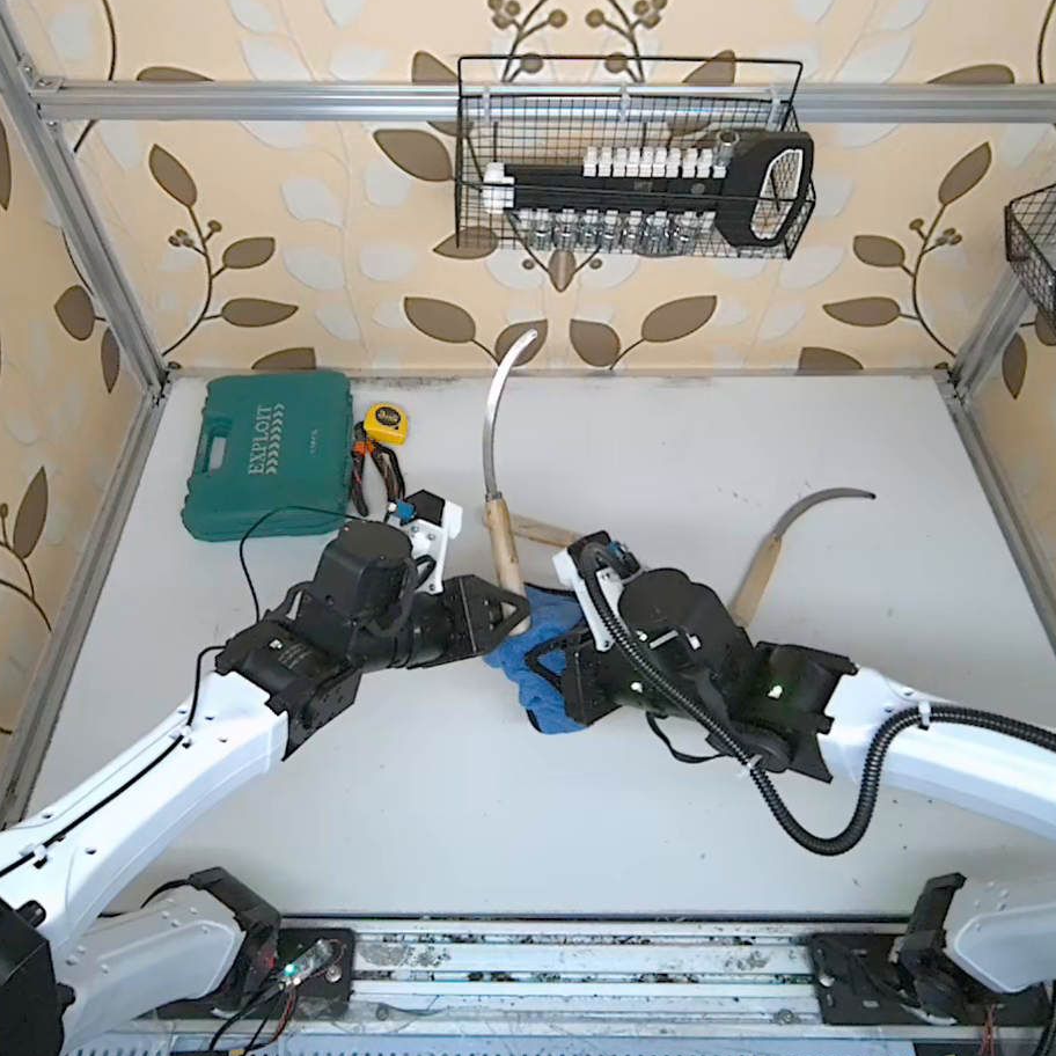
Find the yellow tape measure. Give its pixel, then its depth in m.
(386, 422), 1.146 m
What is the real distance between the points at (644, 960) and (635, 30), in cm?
90.9
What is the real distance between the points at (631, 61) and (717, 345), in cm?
44.0
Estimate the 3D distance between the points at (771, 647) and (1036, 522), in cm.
70.1
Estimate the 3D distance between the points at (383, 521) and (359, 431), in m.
0.504
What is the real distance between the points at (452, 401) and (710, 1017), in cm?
79.0
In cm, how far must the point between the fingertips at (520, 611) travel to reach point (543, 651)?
4.6
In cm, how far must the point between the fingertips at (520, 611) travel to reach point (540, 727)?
11.7
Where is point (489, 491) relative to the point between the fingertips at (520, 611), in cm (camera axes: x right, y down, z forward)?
-2.9, -11.0, 3.3
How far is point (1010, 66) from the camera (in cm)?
92.0
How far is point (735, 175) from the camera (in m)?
0.837
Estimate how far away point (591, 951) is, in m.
0.772
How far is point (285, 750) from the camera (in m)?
0.569
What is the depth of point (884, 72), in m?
0.924
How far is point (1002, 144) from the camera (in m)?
0.998
